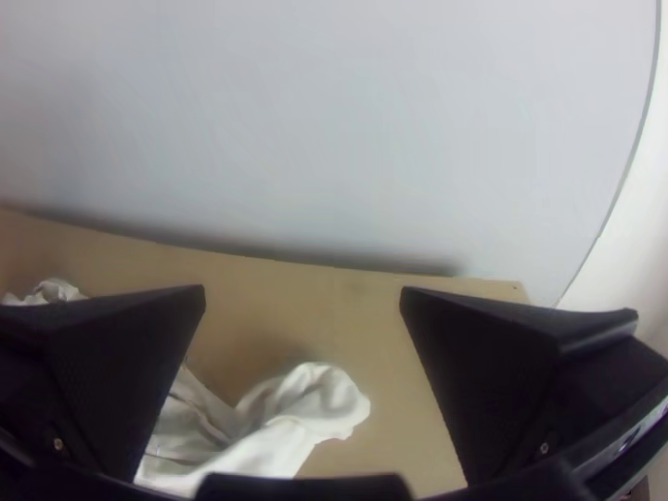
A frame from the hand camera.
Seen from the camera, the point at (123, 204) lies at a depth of 56.1 cm.
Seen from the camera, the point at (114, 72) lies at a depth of 38.7 cm.
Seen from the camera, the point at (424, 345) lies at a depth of 9.6 cm.
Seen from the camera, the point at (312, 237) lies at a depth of 59.4 cm.
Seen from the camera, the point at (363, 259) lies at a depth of 62.4 cm.
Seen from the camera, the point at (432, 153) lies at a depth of 48.4 cm.
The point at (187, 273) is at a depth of 44.3 cm.
